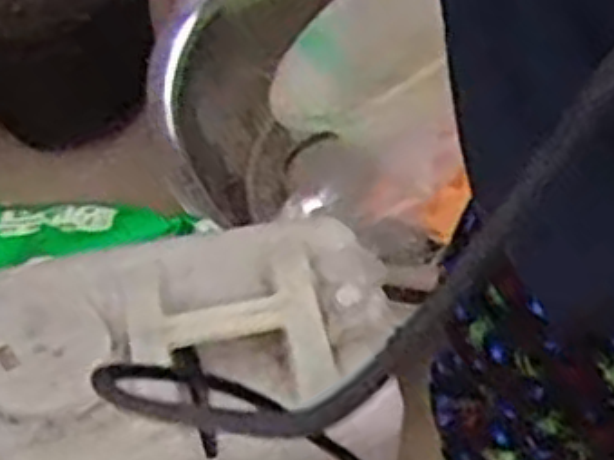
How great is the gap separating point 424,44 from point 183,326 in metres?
0.510

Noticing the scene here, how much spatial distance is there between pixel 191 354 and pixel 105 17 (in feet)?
2.147

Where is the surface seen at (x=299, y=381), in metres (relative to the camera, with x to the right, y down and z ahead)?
(-0.005, 0.116, 0.866)

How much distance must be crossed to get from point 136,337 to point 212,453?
0.361 ft

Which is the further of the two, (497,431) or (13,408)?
(13,408)

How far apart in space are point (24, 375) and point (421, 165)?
22.61 inches

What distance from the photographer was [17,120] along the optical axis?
1.485m

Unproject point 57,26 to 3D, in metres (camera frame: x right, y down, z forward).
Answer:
(-0.291, -0.238, 1.379)

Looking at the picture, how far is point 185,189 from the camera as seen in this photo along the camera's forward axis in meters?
1.447

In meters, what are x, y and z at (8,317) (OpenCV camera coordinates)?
(-0.231, 0.069, 0.900)

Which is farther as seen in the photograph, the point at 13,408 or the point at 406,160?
the point at 406,160

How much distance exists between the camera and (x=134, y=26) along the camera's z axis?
148.6 centimetres

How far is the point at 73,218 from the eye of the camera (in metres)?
1.105

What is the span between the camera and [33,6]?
51.63 inches

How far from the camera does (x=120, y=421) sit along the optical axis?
853mm

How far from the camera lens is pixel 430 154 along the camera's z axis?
1.281m

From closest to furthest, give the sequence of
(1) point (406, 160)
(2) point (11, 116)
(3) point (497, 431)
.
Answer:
(3) point (497, 431)
(1) point (406, 160)
(2) point (11, 116)

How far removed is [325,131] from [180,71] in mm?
181

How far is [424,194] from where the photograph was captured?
1229 millimetres

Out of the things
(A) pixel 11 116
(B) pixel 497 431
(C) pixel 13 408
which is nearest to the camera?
(B) pixel 497 431

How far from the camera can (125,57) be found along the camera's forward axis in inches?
60.36

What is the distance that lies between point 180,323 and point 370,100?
45.7 cm

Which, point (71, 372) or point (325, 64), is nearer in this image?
point (71, 372)
